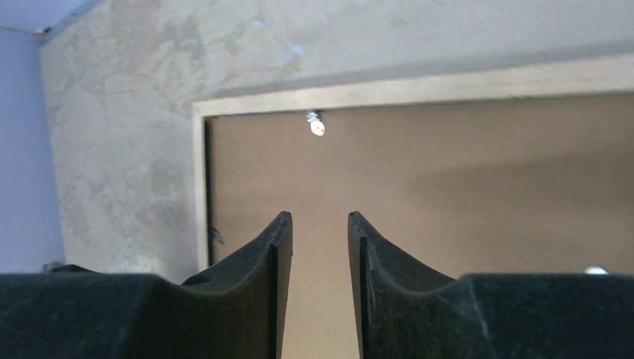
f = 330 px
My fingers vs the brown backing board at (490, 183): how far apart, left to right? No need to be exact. Right 0.09 m.
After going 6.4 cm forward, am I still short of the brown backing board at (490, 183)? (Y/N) N.
